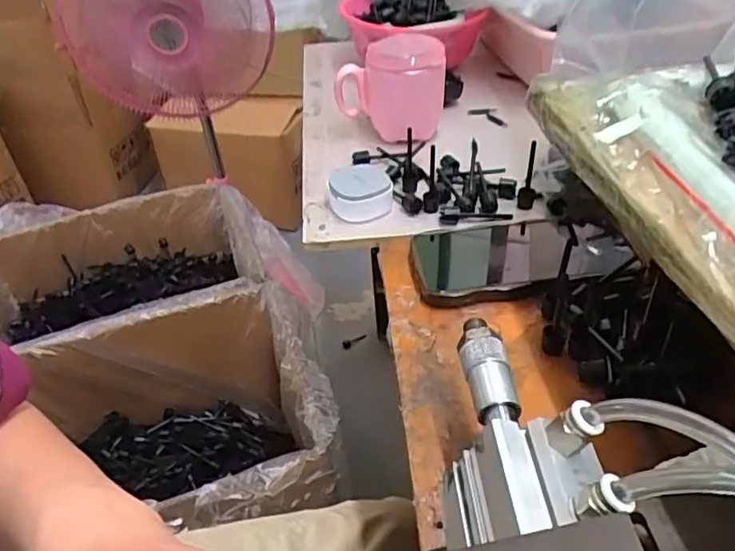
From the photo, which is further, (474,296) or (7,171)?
(7,171)

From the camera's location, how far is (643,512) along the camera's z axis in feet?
0.848

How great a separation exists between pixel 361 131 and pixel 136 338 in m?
0.449

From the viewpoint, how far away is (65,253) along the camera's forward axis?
1084 mm

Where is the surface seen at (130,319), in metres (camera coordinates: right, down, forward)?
(-0.326, 0.061, 0.819)

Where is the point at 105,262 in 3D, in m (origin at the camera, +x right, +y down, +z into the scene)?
(-0.482, -0.024, 1.098)

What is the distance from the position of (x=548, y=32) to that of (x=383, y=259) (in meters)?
0.317

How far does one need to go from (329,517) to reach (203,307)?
1.345 feet

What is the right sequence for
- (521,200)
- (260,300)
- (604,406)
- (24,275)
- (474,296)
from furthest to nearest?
1. (24,275)
2. (260,300)
3. (521,200)
4. (474,296)
5. (604,406)

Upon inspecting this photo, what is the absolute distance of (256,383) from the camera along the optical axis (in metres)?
0.916

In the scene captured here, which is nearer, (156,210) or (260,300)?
(260,300)

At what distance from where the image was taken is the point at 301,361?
745mm

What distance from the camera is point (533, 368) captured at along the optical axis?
0.385 meters

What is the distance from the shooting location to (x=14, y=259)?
1.046m

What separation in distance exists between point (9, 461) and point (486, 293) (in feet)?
0.988

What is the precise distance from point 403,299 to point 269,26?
77.0 centimetres

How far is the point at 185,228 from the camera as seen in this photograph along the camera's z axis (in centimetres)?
112.6

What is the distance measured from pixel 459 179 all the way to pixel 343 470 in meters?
0.352

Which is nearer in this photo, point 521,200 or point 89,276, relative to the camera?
point 521,200

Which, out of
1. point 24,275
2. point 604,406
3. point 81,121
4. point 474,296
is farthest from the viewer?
point 81,121

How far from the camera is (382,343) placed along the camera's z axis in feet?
4.512

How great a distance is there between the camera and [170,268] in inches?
41.87

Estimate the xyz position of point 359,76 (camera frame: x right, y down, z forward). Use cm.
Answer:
(-0.8, -20.2, 60.3)
